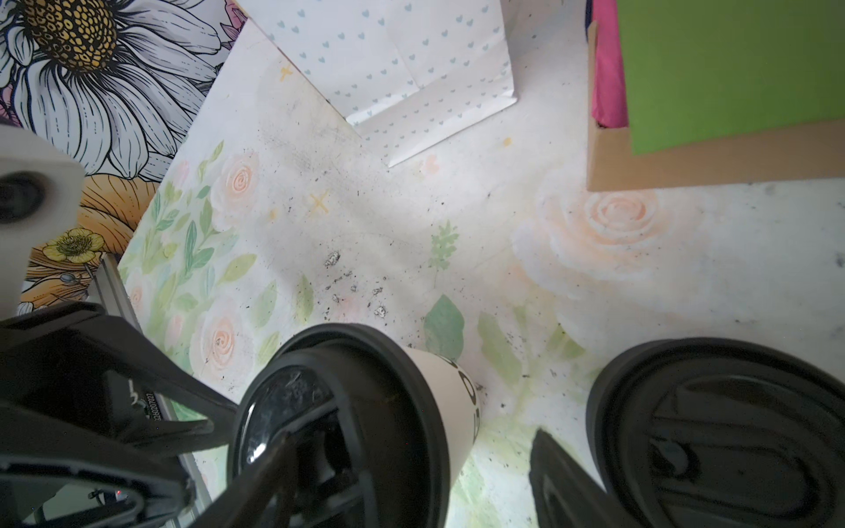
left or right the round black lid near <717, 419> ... Right.
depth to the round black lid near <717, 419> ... 10.7 cm.
